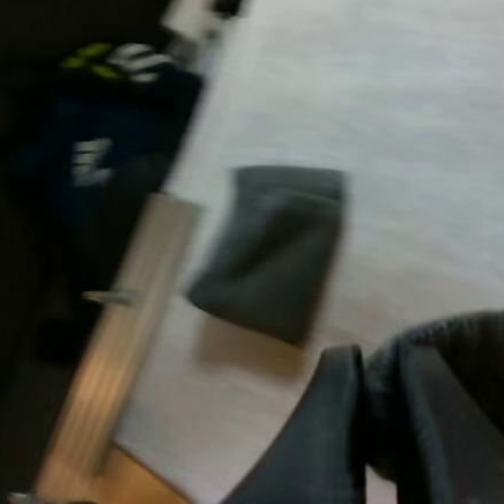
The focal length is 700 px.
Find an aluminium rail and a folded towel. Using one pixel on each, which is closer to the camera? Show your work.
Aluminium rail: pixel (120, 330), depth: about 78.1 cm
Folded towel: pixel (274, 249), depth: about 65.1 cm
Depths: 65.1 < 78.1
Closer to the camera: folded towel
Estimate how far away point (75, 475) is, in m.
0.749
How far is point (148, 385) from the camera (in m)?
0.749
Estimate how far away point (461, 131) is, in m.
0.588
